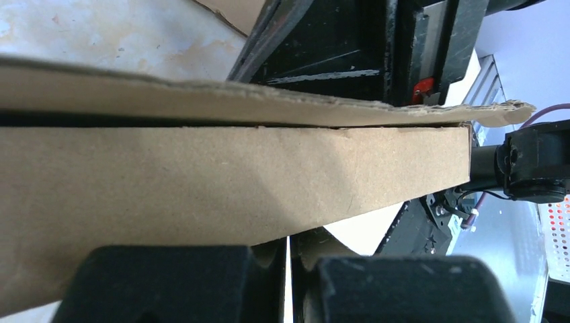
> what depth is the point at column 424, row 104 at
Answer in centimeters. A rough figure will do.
Approximately 11 centimeters.
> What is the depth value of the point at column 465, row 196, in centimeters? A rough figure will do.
42 centimeters.
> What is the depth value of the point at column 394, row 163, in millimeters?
Approximately 112 millimeters.
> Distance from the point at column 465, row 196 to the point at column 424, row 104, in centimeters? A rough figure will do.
The distance is about 38 centimeters.
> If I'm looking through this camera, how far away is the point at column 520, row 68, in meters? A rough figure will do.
0.57 meters.
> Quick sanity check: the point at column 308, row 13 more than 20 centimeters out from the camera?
Nope.
